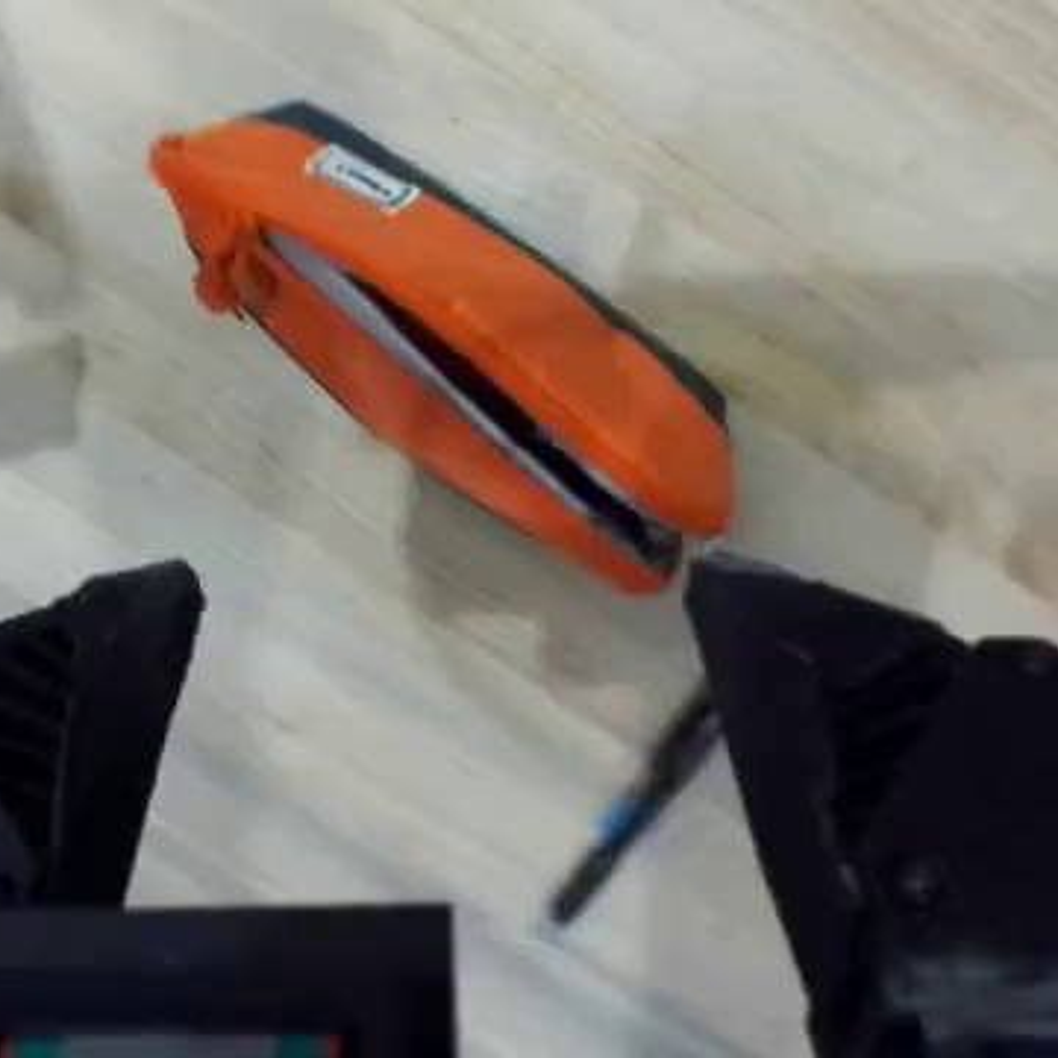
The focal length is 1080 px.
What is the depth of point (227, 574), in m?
0.447
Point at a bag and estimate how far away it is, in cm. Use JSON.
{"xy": [454, 339], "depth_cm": 32.1}
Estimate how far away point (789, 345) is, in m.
0.402
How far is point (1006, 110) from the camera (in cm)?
38.0
